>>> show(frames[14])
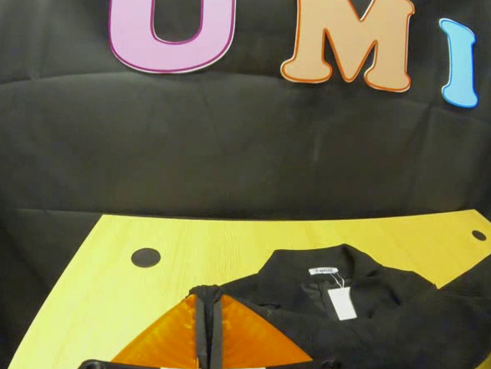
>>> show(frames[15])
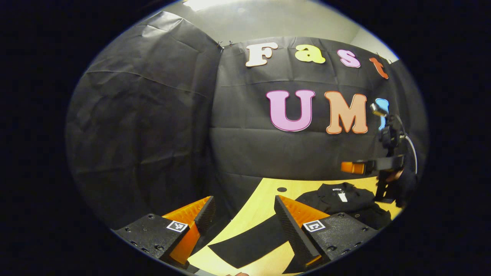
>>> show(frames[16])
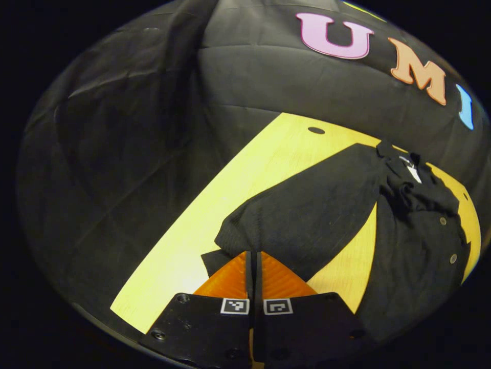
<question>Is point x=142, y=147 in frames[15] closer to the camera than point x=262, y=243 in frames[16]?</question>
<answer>no</answer>
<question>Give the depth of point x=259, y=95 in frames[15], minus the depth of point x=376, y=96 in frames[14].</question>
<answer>27.6 centimetres</answer>
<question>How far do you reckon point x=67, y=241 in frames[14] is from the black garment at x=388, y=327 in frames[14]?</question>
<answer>~71.2 centimetres</answer>
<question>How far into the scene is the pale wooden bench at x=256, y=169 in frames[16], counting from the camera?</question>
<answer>~25.2 centimetres</answer>
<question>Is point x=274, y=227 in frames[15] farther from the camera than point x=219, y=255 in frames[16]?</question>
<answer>yes</answer>
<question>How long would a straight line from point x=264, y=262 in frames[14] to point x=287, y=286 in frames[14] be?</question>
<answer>~8.8 centimetres</answer>
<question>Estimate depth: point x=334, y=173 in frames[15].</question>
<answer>~60.0 centimetres</answer>
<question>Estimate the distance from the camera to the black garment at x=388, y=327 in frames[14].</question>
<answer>~26.4 centimetres</answer>
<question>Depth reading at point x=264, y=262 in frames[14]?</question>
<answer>~44.3 centimetres</answer>
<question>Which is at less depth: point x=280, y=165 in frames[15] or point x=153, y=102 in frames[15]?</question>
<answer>point x=153, y=102 in frames[15]</answer>
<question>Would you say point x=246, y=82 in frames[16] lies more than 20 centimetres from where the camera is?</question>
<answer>yes</answer>
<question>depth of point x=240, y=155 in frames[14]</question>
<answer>~53.7 centimetres</answer>
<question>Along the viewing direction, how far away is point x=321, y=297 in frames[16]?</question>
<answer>~5.7 centimetres</answer>
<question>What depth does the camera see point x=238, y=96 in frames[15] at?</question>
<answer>~84.6 centimetres</answer>
